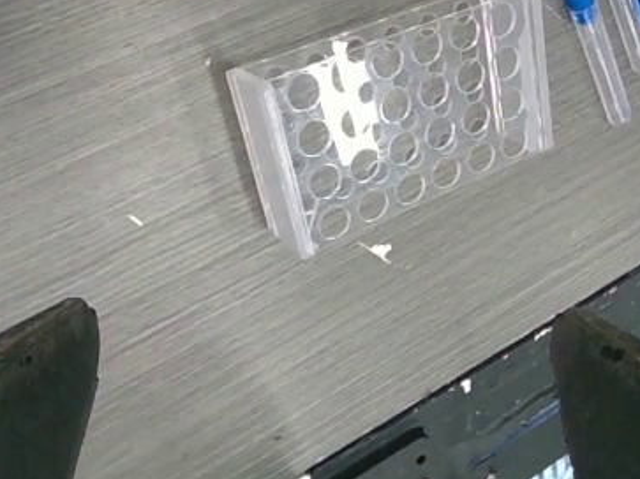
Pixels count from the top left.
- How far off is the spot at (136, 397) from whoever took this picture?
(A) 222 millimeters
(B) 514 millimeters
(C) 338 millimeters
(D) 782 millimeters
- (C)
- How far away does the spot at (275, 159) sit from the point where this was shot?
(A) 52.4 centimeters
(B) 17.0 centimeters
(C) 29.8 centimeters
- (C)
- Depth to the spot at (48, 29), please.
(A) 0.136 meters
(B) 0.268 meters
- (B)
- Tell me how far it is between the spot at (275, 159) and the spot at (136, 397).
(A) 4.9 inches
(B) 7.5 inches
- (A)
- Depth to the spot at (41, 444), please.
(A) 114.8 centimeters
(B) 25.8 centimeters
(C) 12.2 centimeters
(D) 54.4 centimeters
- (C)
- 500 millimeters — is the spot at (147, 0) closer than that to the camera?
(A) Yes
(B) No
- (A)
